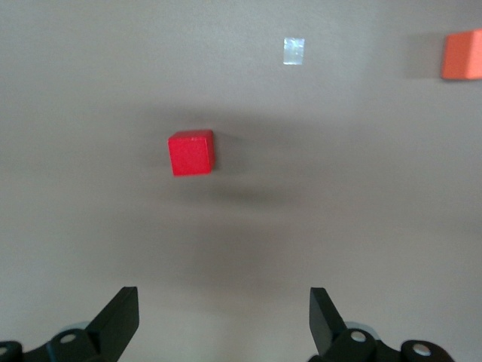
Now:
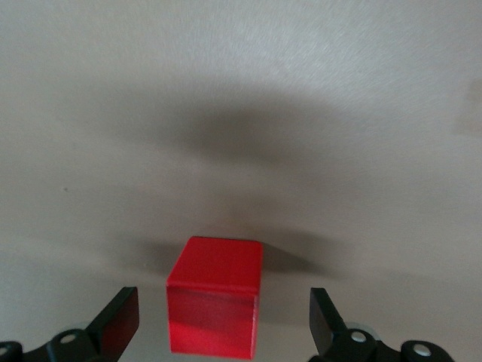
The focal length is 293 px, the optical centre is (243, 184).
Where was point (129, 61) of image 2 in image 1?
[137, 45]
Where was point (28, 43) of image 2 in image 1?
[90, 43]
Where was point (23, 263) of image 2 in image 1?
[93, 160]
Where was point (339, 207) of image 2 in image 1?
[244, 102]
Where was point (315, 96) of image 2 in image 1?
[222, 49]
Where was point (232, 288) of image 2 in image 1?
[196, 137]
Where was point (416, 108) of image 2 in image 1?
[266, 49]
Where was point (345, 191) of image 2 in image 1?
[245, 93]
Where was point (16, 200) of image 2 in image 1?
[87, 124]
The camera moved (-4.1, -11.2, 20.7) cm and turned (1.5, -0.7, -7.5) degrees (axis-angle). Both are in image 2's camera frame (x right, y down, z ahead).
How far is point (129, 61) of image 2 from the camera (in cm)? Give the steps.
In image 1: (137, 45)
Lens distortion: small
With the camera's turn undone = (137, 45) rotated by (-1.5, 0.7, 7.5) degrees = (161, 43)
Disparity in x = 161 - 129 = 32 px
Pixels from centre = 161 - 243 = -82 px
Depth = (focal length · move right - pixels from centre · move ahead) / disparity = (293 · (-4.1) - (-82) · 20.7) / 32 = (-1201.3 - (-1697.4)) / 32 = 496.1 / 32 = 15.5 cm
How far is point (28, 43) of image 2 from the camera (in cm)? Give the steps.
In image 1: (90, 43)
Lens distortion: small
With the camera's turn undone = (90, 43) rotated by (-1.5, 0.7, 7.5) degrees = (115, 35)
Disparity in x = 115 - 28 = 87 px
Pixels from centre = 115 - 243 = -128 px
Depth = (focal length · move right - pixels from centre · move ahead) / disparity = (293 · (-4.1) - (-128) · 20.7) / 87 = (-1201.3 - (-2649.6)) / 87 = 1448.3 / 87 = 16.6 cm
